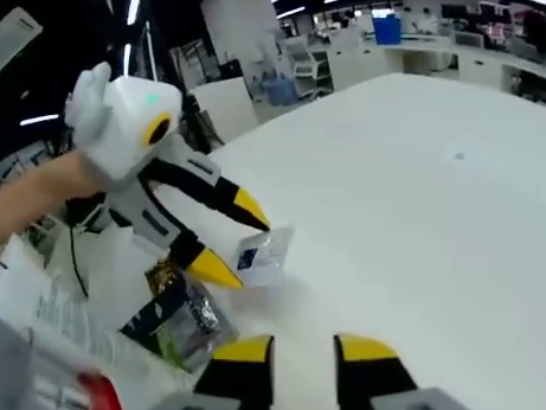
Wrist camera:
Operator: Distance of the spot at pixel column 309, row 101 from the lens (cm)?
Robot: 311.4 centimetres.
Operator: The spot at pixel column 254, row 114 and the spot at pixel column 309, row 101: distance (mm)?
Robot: 1315 millimetres.
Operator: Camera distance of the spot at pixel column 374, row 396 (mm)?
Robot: 53 millimetres.
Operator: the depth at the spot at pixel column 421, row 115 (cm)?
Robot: 44.3 centimetres.
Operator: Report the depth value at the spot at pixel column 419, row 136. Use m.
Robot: 0.372 metres.
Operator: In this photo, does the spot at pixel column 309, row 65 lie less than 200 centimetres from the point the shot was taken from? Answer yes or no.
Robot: No.
